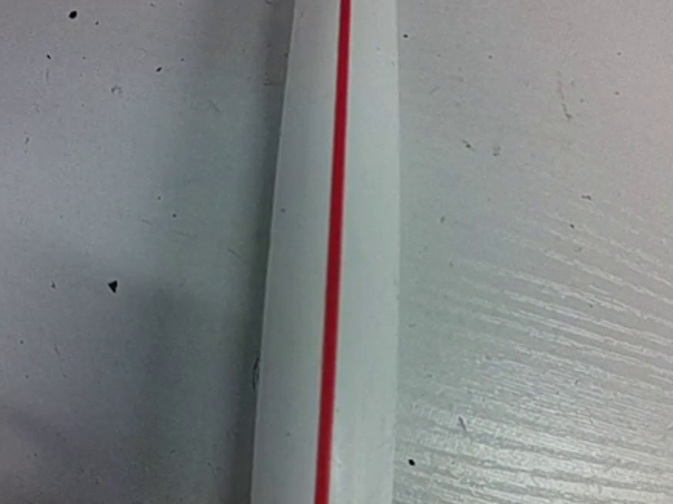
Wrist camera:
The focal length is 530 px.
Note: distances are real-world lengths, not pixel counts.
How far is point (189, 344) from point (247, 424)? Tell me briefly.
2.1 centimetres or so.

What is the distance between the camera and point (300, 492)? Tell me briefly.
About 9.0 centimetres.

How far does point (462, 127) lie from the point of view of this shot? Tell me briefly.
12.5 centimetres, roughly.

